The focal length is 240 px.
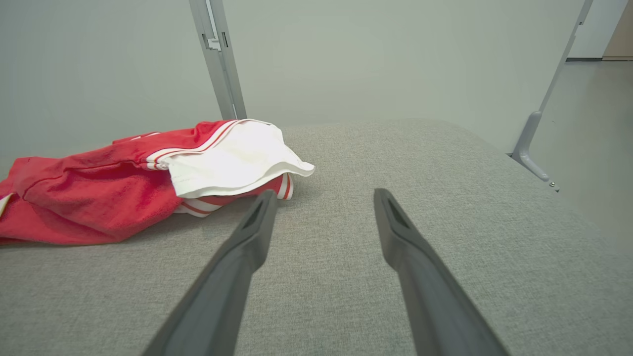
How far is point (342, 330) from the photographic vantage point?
0.17 m

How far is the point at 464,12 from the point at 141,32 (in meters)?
0.84

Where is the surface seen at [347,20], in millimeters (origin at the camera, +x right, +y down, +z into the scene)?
(85, -407, 623)

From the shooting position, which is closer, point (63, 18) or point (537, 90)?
point (63, 18)

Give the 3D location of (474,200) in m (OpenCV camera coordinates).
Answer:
(0.175, 0.025, 0.263)

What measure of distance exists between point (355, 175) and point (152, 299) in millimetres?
232

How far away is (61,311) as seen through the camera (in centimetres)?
17.6

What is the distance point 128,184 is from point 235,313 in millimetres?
212

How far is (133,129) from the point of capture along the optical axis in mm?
732

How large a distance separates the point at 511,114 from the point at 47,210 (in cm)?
110.8

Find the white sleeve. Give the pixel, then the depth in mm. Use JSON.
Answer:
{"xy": [233, 158], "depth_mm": 237}

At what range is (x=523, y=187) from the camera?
28.4 centimetres

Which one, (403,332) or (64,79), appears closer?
(403,332)

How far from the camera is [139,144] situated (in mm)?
242

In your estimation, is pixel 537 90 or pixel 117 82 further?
pixel 537 90

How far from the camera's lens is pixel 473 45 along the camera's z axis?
0.67 metres

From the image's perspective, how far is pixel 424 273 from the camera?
0.07 meters

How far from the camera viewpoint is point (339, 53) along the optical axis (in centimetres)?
66.7
